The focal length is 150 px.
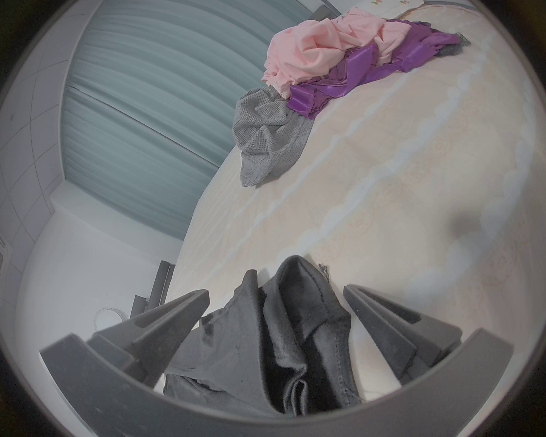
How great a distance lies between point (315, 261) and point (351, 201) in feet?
0.182

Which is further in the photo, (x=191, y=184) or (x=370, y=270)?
(x=191, y=184)

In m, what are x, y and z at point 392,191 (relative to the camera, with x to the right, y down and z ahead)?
(0.082, -0.019, 0.083)

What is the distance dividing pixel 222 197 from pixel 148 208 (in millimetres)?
2167

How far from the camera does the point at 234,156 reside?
0.682 m

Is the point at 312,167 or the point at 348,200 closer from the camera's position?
the point at 348,200

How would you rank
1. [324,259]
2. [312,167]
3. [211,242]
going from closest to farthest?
1. [324,259]
2. [312,167]
3. [211,242]

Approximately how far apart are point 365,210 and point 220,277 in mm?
232

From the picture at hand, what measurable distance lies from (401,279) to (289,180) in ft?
0.536

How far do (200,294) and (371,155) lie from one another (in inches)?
6.64

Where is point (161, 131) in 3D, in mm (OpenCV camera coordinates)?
(-1121, -876, 1130)

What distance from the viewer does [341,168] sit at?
0.130 m

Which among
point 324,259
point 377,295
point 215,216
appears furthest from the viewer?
point 215,216

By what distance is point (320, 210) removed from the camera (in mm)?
129

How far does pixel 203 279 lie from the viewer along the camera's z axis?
0.293 meters

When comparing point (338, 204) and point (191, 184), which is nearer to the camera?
point (338, 204)

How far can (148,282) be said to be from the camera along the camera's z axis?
5.585 ft

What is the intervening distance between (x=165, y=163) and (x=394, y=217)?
1.951m

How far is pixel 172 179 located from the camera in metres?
1.548

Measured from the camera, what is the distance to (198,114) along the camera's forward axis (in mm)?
1096

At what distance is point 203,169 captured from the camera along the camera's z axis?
4.898 feet

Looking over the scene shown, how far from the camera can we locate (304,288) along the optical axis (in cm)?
9.9

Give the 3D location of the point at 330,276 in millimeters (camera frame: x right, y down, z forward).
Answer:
(41, 41, 95)
